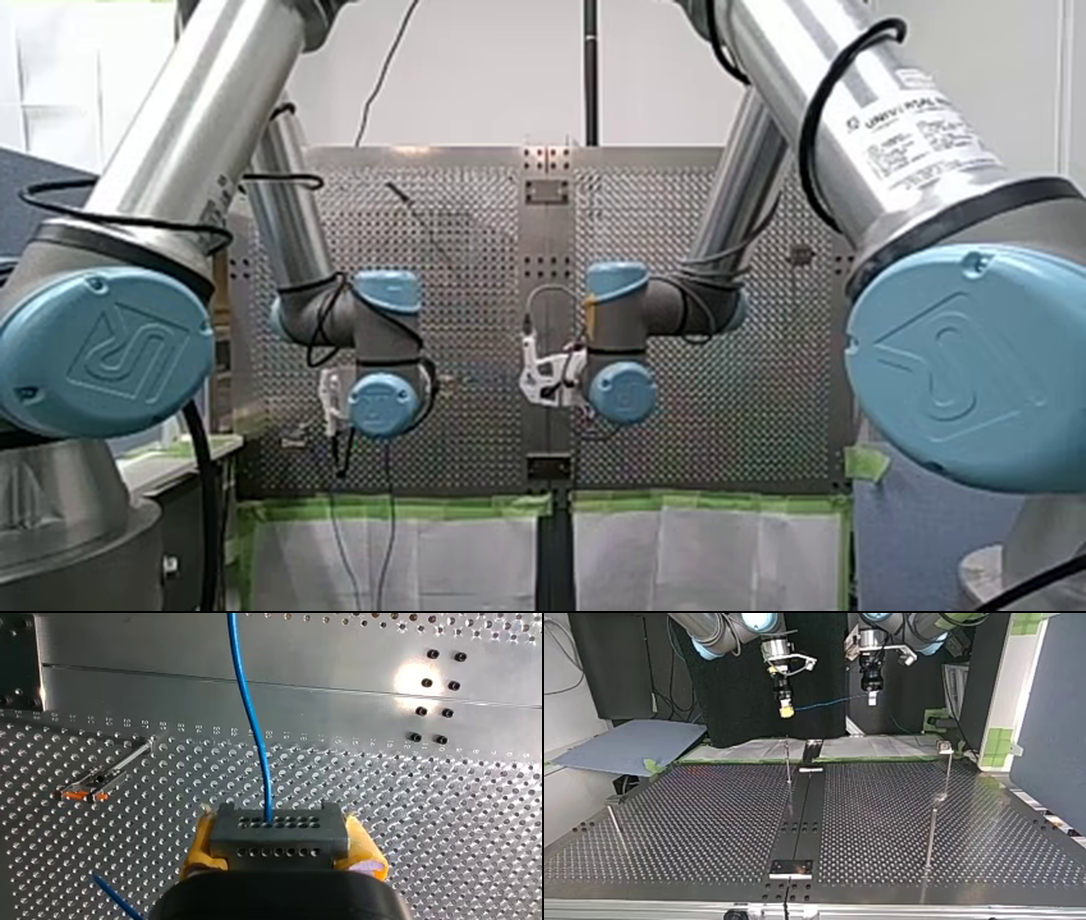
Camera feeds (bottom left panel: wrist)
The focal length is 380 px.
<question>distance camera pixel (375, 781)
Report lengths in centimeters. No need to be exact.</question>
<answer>46 cm</answer>
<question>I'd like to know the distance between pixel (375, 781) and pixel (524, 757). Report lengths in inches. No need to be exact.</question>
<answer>7 in</answer>
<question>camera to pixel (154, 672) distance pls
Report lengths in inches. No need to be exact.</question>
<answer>16 in</answer>
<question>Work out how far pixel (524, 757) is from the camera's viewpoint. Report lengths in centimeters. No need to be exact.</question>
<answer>45 cm</answer>
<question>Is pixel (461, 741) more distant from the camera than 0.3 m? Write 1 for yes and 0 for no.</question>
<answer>1</answer>
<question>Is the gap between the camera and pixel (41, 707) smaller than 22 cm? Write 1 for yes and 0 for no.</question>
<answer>0</answer>
